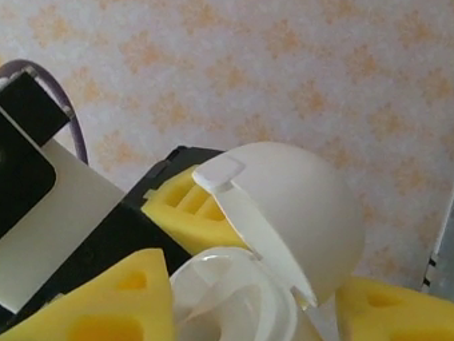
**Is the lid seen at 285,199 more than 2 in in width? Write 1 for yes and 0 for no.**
0

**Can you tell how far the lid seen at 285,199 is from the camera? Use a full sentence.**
The picture puts the lid seen at 285,199 at a depth of 3.1 in.

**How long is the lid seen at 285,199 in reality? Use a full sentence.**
End to end, the lid seen at 285,199 spans about 1.1 in.

